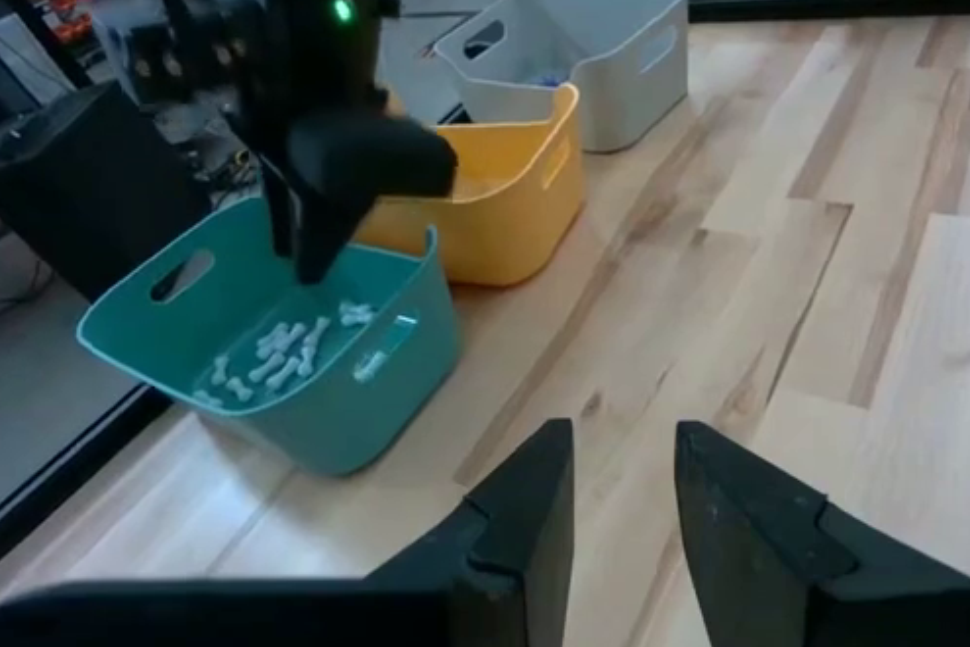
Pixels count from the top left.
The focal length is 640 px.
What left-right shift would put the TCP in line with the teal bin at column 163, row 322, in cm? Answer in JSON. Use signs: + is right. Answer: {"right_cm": -27.2}
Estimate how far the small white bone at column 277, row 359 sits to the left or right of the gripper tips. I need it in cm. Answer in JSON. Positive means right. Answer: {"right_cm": -20.2}
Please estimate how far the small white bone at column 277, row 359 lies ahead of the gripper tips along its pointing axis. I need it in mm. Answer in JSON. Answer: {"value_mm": 288}
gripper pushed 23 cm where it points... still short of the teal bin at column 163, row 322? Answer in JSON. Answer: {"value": true}
